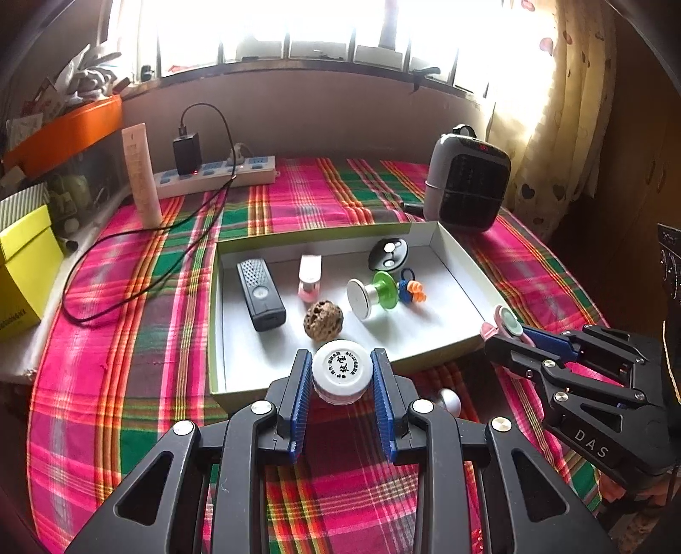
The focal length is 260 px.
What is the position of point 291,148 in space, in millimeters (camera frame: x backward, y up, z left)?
(-513, 309, 107)

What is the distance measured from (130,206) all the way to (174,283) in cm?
26.8

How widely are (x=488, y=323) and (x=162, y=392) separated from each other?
0.24m

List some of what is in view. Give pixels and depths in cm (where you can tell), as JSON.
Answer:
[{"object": "cream tube", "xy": [141, 174], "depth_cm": 23.5}, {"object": "black remote", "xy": [261, 293], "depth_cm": 19.7}, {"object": "power strip", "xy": [217, 174], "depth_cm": 35.6}, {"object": "small white round jar", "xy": [340, 370], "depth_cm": 10.7}, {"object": "shallow white box", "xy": [213, 341], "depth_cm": 16.1}, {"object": "trailing black cable", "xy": [128, 296]}]

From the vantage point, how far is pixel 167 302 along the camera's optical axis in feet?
0.69

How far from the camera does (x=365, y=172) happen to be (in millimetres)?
462

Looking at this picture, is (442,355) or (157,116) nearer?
(442,355)

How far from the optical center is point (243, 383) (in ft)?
0.55

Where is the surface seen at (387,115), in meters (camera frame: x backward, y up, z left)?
(-0.507, 0.404, -0.109)

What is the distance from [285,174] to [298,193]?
0.280 feet

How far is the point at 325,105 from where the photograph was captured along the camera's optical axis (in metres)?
0.46

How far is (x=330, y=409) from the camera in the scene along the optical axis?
164 mm

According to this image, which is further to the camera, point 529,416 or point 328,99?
point 328,99

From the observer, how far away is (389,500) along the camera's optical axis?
0.12m

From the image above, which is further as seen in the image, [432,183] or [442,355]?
[432,183]

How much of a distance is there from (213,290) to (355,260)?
14.4 centimetres

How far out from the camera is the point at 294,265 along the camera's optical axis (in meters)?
0.25

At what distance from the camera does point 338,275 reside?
0.825ft
